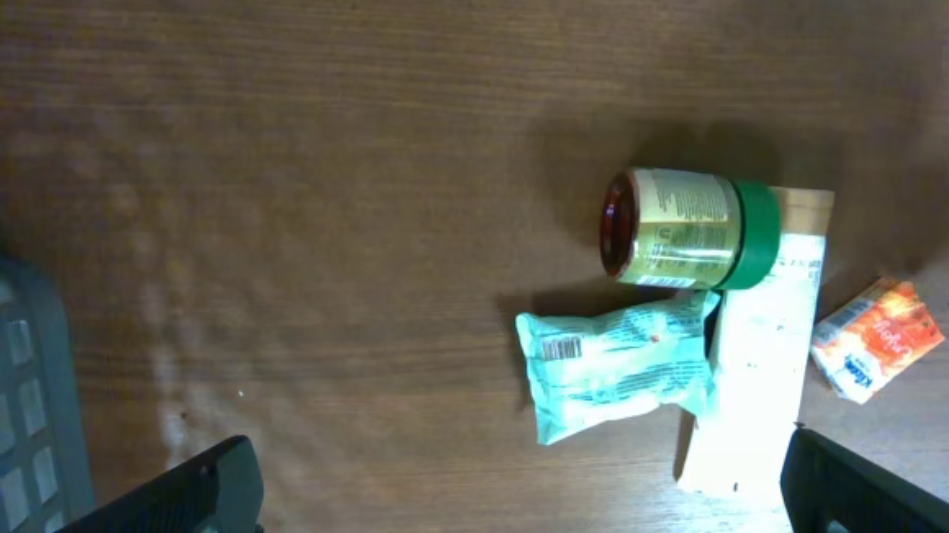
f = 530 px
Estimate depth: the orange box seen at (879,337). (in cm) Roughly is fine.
34cm.

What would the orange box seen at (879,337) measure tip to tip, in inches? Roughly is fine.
3in.

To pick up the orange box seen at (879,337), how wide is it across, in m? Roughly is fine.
0.05m.

